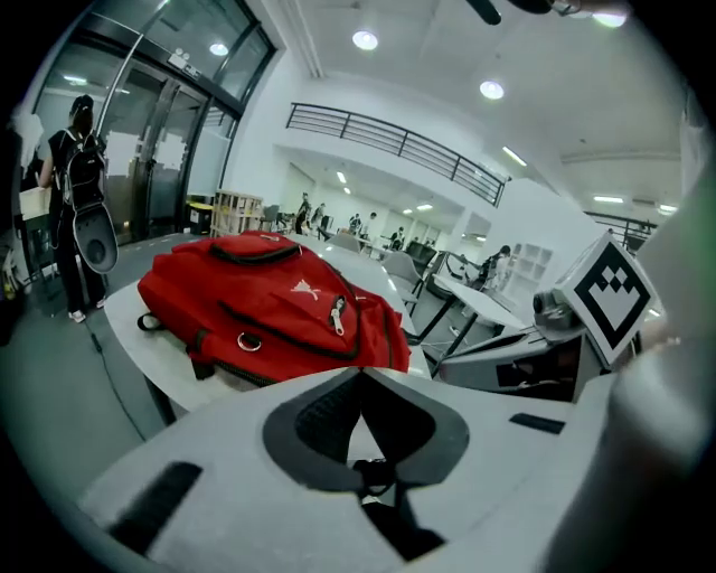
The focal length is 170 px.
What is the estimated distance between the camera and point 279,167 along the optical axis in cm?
374.5

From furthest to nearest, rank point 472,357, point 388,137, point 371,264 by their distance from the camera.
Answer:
point 388,137 > point 371,264 > point 472,357

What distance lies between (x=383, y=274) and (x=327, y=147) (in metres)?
4.17

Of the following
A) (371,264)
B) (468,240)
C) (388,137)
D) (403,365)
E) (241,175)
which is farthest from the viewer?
(468,240)

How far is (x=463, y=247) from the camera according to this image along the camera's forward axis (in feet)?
14.16

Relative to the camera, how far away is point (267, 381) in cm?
15.4

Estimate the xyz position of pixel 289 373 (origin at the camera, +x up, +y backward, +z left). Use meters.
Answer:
(-0.106, -0.184, 0.081)

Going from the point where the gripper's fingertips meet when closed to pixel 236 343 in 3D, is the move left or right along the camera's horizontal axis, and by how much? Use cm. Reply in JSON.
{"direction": "left", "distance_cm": 15.9}

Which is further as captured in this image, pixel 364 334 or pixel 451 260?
pixel 451 260

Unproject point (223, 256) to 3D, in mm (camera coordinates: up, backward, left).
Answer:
(37, -180, 168)

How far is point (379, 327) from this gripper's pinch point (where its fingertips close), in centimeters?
25.6

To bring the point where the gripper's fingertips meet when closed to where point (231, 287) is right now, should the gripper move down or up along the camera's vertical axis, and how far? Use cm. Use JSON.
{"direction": "up", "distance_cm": 5.2}

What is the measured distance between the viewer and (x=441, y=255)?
3534mm

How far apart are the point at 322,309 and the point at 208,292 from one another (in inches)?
6.29

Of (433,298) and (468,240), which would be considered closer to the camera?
(433,298)

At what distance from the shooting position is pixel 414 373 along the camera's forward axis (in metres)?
0.28

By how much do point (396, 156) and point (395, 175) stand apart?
47.5 cm

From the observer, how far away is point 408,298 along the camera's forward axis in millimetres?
1569

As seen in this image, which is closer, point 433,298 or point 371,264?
point 371,264

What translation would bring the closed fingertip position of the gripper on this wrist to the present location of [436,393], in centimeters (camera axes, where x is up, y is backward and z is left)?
(0.2, 4.2, -3.0)

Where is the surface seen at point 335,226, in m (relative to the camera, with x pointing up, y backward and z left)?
(1.942, -5.323, 0.704)

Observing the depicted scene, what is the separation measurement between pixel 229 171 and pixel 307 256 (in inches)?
153.52

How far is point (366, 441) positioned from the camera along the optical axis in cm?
15.4

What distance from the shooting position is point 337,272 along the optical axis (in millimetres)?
398

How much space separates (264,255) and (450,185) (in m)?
4.76

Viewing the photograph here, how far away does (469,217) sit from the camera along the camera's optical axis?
12.383ft

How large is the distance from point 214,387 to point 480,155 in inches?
224.61
